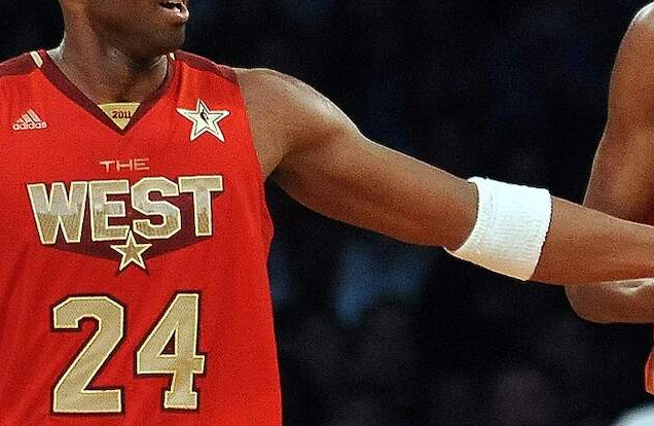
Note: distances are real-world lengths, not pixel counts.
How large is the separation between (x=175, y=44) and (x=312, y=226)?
10.6 metres

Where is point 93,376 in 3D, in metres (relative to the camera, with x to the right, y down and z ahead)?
(-0.43, 0.30, 8.10)

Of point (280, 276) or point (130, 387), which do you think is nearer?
point (130, 387)

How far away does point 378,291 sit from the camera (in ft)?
61.3

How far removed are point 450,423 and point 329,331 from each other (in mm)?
789

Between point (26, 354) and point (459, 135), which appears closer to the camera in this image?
point (26, 354)

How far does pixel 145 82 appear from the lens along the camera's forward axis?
8461 mm

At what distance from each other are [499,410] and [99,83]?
29.8ft

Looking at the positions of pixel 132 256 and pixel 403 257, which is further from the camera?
pixel 403 257

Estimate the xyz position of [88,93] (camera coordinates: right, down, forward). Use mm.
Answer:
(-461, -232, 8440)

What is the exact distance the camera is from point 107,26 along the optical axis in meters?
8.48

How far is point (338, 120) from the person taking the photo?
8461 mm

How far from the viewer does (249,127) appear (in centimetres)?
834

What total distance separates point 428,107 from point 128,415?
447 inches

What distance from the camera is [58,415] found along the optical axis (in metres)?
8.12

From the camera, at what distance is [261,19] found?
19.8m

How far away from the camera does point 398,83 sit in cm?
1968

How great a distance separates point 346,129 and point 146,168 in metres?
0.48

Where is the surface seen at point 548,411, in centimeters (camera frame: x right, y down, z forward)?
(89, 79, 1740)

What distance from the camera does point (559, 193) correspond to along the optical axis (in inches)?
752

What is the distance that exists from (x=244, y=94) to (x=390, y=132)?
36.8ft
